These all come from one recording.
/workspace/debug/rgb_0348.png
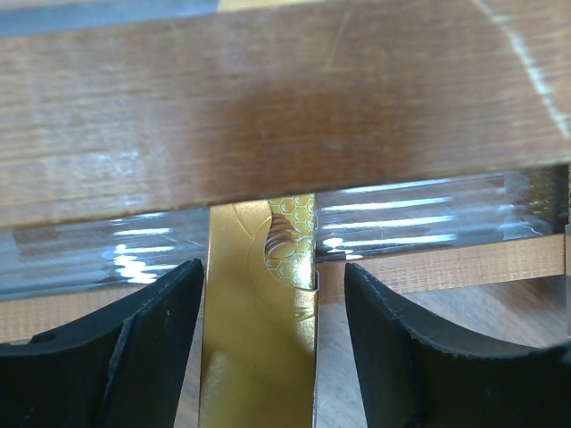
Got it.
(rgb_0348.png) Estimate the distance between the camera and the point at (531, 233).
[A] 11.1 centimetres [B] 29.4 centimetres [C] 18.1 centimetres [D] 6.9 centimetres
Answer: C
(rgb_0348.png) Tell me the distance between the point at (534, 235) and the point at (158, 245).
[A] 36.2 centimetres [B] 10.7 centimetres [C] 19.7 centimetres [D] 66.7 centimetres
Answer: C
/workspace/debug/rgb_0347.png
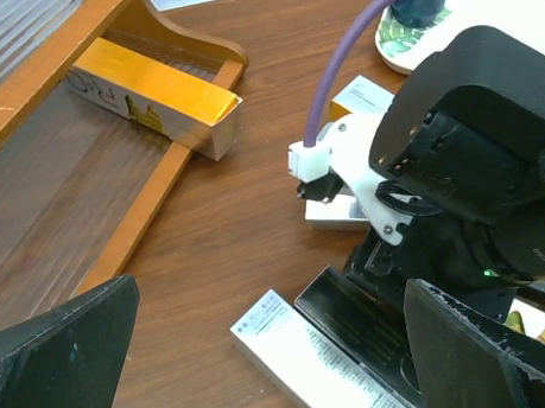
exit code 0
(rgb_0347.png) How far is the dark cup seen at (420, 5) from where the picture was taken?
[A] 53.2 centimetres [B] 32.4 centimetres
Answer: A
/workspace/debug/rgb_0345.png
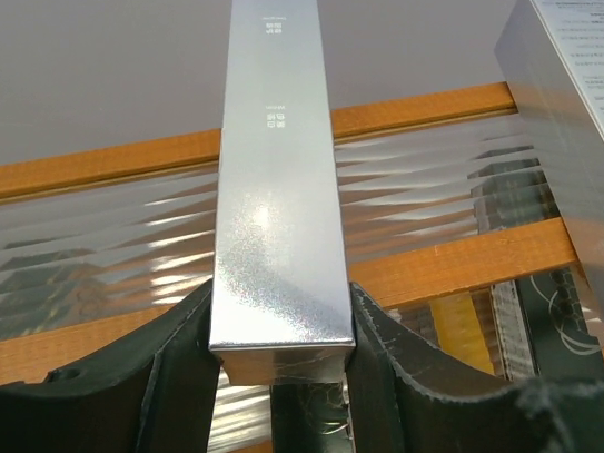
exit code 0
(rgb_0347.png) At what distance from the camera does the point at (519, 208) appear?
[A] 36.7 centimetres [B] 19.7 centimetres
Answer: B
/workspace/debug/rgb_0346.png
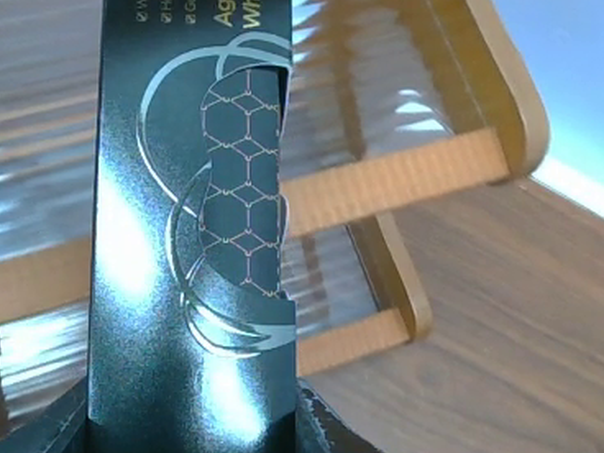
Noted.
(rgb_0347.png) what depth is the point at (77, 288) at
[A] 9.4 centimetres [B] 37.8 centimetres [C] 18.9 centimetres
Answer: B
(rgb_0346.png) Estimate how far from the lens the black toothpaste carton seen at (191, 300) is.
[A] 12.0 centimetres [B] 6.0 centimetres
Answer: A
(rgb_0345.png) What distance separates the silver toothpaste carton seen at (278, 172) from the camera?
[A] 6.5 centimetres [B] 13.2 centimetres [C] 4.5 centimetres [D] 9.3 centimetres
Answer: B
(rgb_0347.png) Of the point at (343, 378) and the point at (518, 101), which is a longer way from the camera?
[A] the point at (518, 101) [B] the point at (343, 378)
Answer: B
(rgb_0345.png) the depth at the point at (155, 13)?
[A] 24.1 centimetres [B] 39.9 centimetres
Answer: B
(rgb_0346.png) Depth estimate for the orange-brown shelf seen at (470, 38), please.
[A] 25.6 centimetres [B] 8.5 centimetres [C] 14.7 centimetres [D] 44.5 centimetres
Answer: A
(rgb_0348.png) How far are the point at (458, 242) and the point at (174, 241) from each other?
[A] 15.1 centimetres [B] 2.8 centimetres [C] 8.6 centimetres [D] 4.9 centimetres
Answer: A
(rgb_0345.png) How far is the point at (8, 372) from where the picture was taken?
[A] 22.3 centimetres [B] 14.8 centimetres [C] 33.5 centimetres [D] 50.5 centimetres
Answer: B
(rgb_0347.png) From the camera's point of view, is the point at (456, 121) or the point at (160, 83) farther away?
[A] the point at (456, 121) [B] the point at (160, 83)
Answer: B
